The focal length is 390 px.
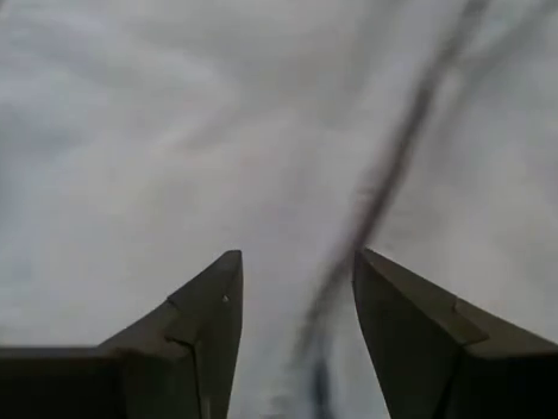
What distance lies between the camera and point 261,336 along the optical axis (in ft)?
0.62

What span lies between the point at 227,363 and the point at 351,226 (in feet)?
0.43

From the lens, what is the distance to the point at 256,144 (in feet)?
0.67

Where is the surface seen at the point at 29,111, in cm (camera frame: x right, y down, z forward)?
(-12.8, -5.0, 19.0)

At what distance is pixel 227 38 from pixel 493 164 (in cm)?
16.0

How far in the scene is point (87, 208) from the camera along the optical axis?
0.627ft

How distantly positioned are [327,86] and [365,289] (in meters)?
0.14

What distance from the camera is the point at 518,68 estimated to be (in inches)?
9.09

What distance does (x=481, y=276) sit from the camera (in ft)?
0.68

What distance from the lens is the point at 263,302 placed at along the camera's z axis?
0.625 ft

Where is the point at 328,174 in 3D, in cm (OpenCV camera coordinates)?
(2.6, -1.8, 20.3)

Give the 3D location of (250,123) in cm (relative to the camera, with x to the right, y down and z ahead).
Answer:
(-1.5, -4.6, 20.4)

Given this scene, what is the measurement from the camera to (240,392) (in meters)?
0.18

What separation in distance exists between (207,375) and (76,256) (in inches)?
5.93

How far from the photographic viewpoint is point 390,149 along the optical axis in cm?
21.0

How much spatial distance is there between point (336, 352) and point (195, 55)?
6.66 inches

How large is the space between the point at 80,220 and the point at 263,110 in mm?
110

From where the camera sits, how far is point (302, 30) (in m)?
0.21
